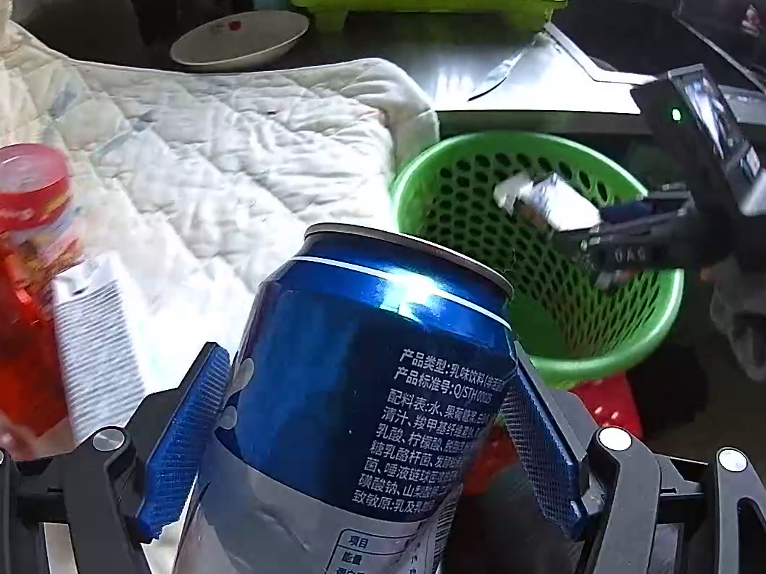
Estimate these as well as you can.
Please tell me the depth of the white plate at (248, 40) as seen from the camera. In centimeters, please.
56.7 cm, roughly.
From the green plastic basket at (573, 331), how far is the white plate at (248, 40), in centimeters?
Looks like 57.3 cm.
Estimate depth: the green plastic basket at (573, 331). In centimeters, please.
The depth is 49.4 cm.
